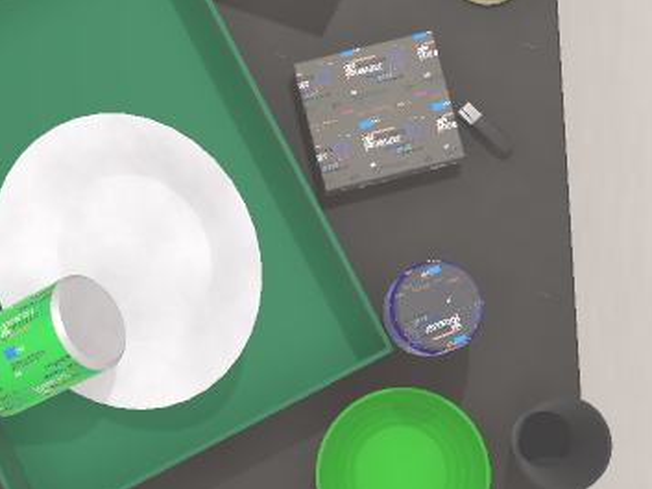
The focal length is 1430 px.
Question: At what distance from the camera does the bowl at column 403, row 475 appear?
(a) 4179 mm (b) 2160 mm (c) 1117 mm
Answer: c

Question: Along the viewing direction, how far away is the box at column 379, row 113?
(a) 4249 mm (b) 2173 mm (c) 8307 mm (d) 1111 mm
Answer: d

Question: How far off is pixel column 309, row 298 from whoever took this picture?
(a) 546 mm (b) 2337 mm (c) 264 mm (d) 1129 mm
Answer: d

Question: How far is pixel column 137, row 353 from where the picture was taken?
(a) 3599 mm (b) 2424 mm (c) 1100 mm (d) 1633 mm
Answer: c

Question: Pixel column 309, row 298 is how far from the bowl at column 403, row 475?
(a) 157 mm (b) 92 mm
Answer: a

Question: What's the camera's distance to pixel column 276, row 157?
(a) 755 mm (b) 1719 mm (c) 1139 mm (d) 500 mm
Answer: c

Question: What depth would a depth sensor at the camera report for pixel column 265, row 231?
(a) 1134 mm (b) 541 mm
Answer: a

